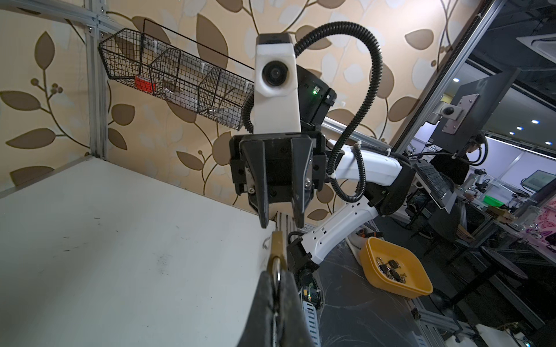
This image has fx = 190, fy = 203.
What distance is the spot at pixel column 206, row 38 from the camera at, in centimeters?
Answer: 58.9 centimeters
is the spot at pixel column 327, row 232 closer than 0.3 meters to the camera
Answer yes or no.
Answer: No
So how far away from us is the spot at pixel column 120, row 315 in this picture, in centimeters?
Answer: 37.7 centimeters
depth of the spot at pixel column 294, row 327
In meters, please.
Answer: 0.063 meters
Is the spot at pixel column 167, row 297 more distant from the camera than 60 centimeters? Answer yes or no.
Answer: No
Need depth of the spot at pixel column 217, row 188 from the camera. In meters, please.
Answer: 0.819 meters
